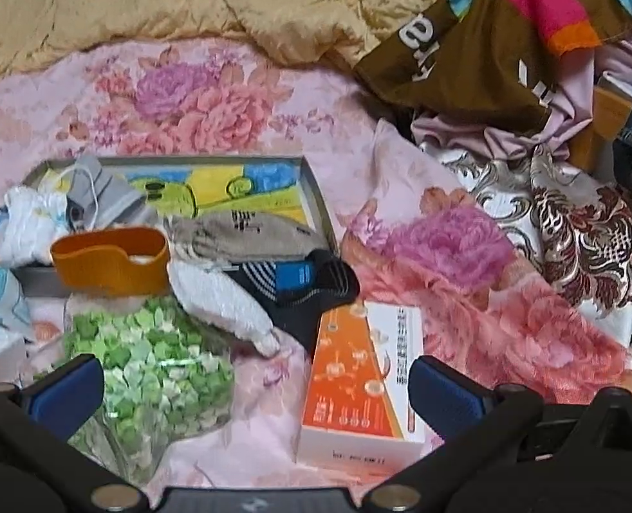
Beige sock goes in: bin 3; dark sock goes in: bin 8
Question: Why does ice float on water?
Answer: Ice floats because it is less dense than liquid water.

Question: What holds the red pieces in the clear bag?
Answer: The pieces in the clear plastic bag are green, not red.

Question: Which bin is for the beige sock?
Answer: Bin 3

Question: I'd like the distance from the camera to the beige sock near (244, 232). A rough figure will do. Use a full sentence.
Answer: The distance from the camera to the beige sock near (244, 232) is 435 mm.

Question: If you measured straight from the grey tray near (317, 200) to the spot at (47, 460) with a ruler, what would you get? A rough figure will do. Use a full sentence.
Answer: The grey tray near (317, 200) and the spot at (47, 460) sit about 484 mm from each other.

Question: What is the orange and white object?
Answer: A cardboard box

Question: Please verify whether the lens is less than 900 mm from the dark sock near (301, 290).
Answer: Yes.

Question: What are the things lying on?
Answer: They are lying on a pink fabric with a floral print.

